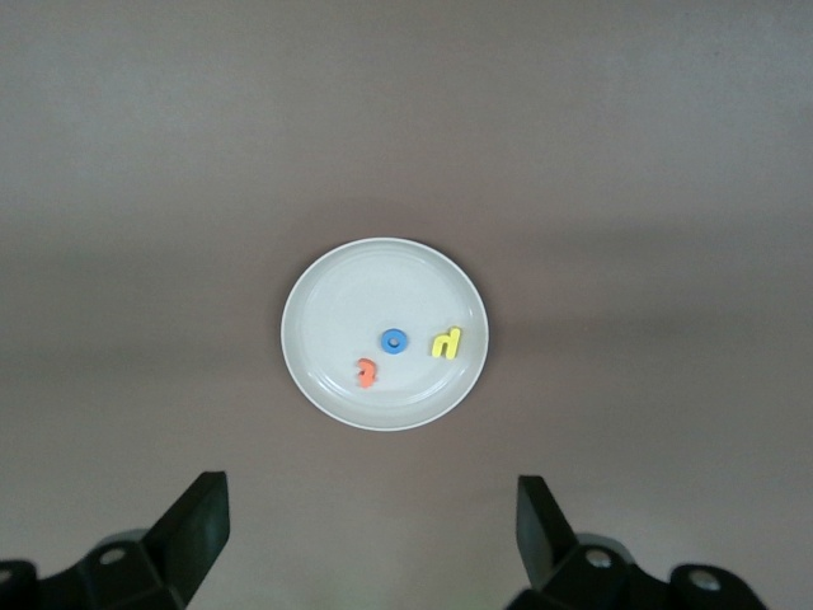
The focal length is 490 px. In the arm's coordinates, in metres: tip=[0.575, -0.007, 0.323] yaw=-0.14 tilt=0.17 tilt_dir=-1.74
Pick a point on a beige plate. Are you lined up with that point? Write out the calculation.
Beige plate: at (329, 292)
Going straight down, the gripper lands at: (396, 275)
Gap right in the picture ≈ -0.065 m
Gap up in the picture ≈ -0.015 m
Picture right, in the arm's axes = (cos(yaw), sin(yaw)) = (cos(-0.14), sin(-0.14)) = (0.990, -0.140)
Picture up, in the arm's axes = (-sin(yaw), cos(yaw)) = (0.140, 0.990)
Move = gap right · picture right + gap up · picture up = -0.065 · (0.990, -0.140) + (-0.015) · (0.140, 0.990) = (-0.066, -0.006) m
Goal = tip + move = (0.575, -0.007) + (-0.066, -0.006) = (0.509, -0.013) m
Distance to move = √((-0.066)² + (-0.006)²) = 0.066 m
Lined up (within 0.02 m)? 0.066 ≥ 0.02, so no
